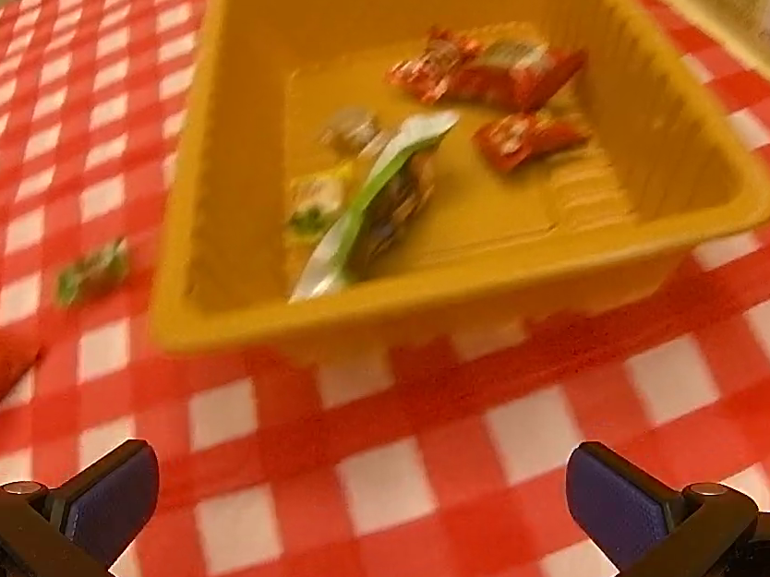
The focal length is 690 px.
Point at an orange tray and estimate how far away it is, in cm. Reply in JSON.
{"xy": [300, 39], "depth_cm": 40.5}
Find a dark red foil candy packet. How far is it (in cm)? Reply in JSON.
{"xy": [515, 138], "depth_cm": 31.3}
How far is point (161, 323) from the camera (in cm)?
22.5
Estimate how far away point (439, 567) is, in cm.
21.5
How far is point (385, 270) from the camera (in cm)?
30.0
